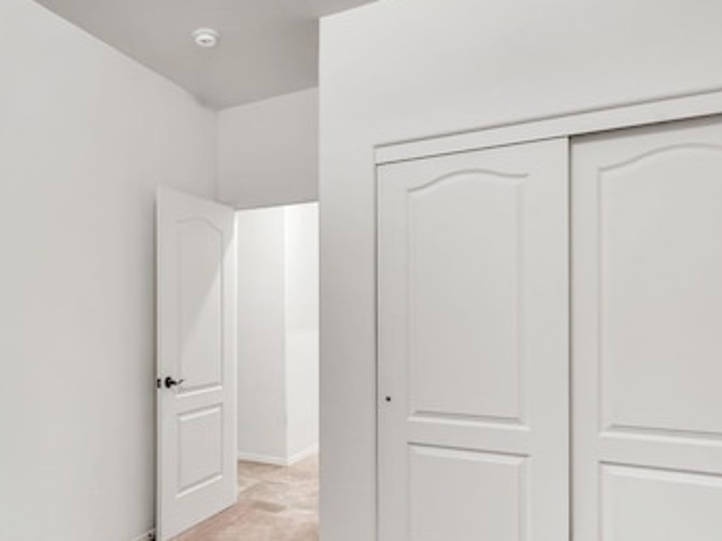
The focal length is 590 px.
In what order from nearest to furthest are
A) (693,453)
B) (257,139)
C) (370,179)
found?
(693,453) → (370,179) → (257,139)

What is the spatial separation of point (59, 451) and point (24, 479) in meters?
0.23

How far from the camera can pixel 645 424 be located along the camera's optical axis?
2.44 m

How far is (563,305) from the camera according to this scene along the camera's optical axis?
2536 mm

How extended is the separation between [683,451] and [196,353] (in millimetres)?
2393

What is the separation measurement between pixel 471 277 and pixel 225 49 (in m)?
1.78

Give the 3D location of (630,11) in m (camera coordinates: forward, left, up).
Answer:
(2.50, -0.95, 0.95)

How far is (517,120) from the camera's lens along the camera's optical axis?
2623 millimetres

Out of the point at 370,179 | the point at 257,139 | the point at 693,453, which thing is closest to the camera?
the point at 693,453

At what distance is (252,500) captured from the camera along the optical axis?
12.8ft

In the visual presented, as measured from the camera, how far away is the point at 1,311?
2283mm

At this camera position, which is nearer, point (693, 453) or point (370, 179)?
point (693, 453)

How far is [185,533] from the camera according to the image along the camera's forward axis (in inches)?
127

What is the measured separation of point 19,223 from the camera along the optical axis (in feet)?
7.88

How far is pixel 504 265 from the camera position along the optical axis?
8.63ft

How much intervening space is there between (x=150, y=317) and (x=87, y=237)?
652 millimetres

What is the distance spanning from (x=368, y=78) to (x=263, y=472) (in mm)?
3212

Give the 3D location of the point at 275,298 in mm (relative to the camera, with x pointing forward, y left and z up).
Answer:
(5081, 760, -250)

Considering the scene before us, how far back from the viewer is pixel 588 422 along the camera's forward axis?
2.51 m

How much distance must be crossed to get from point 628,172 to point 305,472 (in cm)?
330

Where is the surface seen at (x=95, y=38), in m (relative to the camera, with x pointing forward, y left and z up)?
(2.92, 1.38, 1.21)

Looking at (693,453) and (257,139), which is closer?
(693,453)
